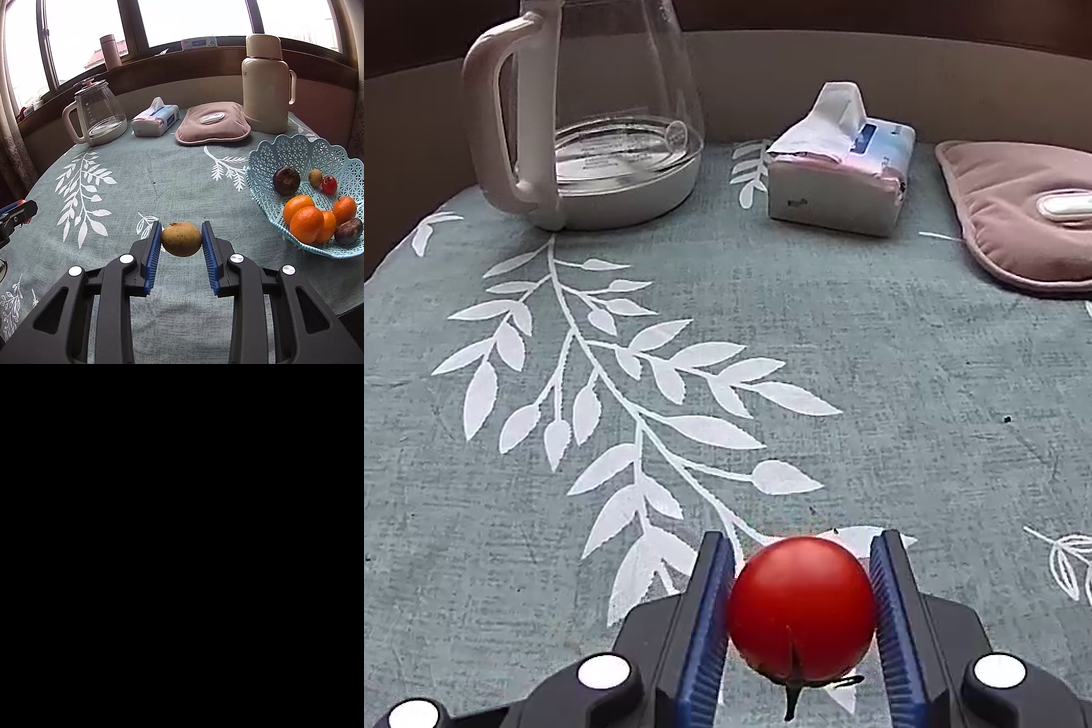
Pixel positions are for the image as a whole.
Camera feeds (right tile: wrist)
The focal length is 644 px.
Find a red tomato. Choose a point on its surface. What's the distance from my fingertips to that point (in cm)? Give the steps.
Where the fingertips would meet: pixel (800, 554), depth: about 13.1 cm
Red tomato: pixel (800, 617), depth: about 10.0 cm
Ahead = object depth - fingertip depth = 10.0 - 13.1 = -3.1 cm
Right of the fingertips: about 0.0 cm
Down from the fingertips: about 0.3 cm
Distance = sqrt(ahead^2 + right^2 + down^2) = sqrt((-3.1)^2 + 0.0^2 + 0.3^2) = 3.1 cm
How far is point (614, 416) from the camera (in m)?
0.290
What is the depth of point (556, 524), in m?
0.242
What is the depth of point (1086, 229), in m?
0.410
